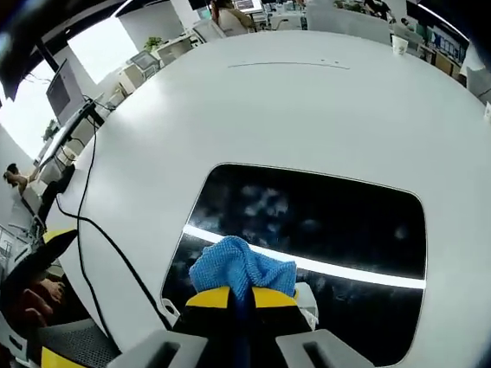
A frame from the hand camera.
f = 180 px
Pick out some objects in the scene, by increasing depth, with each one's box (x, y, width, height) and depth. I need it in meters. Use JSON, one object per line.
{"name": "black glass panel", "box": [162, 165, 264, 201], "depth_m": 0.123}
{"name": "office chair", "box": [130, 50, 30, 30], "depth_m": 1.991}

